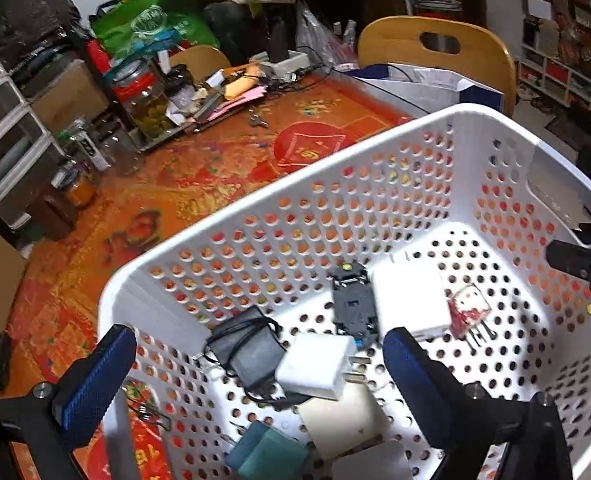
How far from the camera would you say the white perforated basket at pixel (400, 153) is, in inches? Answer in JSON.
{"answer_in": 8}
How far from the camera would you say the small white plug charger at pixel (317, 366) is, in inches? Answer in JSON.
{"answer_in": 7}
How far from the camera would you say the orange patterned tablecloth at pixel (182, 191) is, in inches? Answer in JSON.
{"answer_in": 17}
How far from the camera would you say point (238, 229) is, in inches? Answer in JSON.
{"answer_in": 7}
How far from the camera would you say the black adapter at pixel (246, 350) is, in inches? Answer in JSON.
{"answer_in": 8}
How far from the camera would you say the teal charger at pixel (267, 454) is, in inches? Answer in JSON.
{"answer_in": 6}
